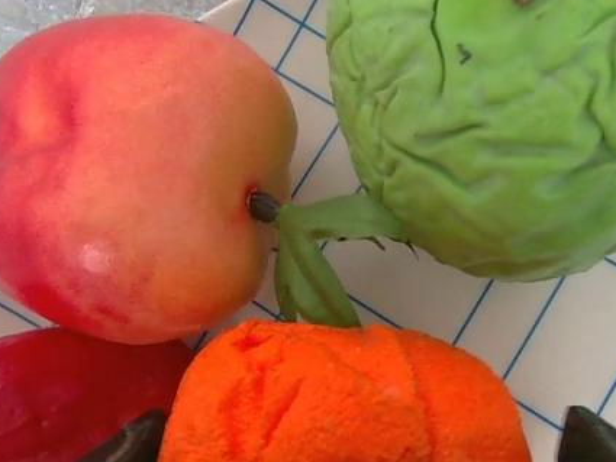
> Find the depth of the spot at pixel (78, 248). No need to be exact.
Close to 9 centimeters.
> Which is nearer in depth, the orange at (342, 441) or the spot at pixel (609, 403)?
Closer: the orange at (342, 441)
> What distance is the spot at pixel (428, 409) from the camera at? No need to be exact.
Approximately 7 centimeters.
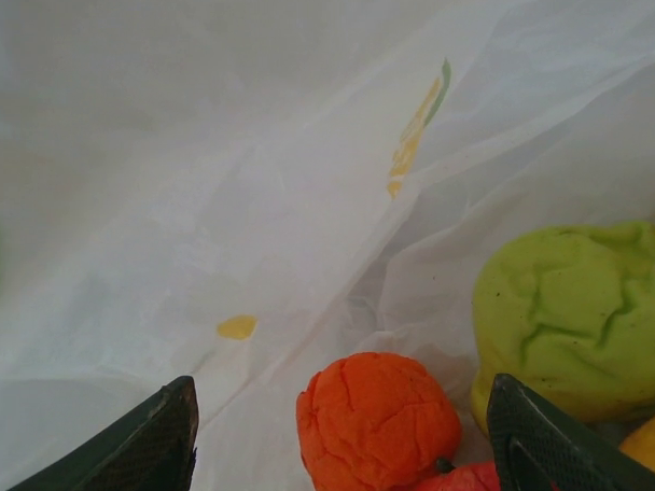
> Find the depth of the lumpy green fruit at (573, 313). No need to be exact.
Close to 11 centimeters.
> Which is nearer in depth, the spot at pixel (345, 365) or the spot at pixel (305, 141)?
Closer: the spot at pixel (345, 365)
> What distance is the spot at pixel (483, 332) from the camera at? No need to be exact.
Approximately 13 centimeters.
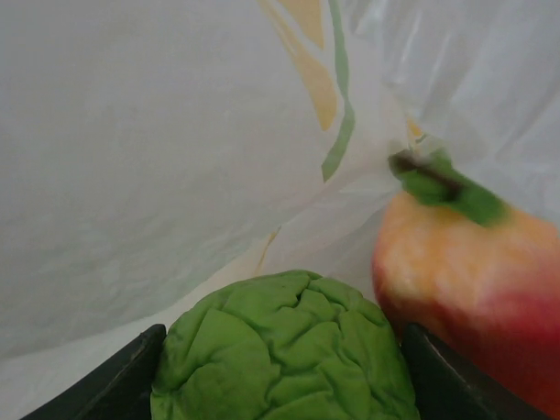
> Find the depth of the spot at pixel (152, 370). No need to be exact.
Close to 8 centimeters.
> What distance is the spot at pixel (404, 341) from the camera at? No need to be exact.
Approximately 9 centimeters.
